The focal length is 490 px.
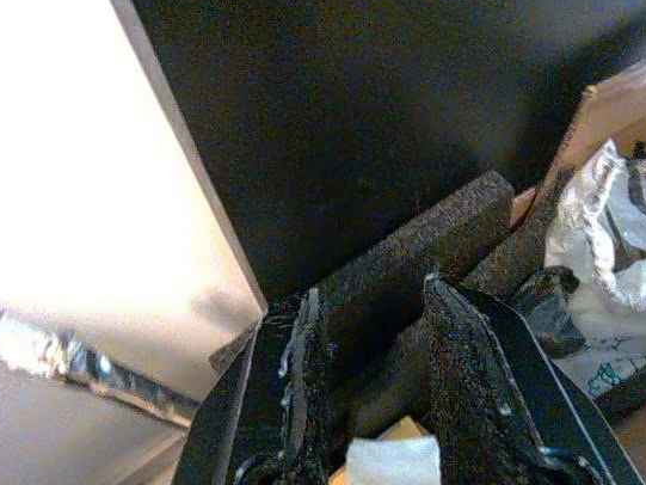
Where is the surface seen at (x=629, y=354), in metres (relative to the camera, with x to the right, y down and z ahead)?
(0.280, 0.102, 0.437)

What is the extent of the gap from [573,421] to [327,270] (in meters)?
0.30

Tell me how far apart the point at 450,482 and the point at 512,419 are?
0.03 m

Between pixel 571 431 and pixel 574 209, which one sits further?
pixel 574 209

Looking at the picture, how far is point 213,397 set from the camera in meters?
0.07

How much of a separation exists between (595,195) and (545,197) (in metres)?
0.04

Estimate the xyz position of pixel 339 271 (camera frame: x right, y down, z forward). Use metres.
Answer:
(0.012, 0.021, 0.338)

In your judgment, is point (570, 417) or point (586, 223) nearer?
point (570, 417)

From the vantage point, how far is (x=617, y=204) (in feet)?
1.22

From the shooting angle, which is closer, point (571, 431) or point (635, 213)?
point (571, 431)

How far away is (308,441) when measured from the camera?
68 mm

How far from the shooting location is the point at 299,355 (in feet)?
0.25

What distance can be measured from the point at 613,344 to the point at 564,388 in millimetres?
436

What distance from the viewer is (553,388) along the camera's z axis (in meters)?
0.07

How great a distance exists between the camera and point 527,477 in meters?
0.06

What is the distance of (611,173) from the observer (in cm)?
37.8

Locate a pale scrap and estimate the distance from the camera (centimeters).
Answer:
(393, 484), 37.3 centimeters

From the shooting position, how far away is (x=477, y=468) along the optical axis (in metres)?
0.07
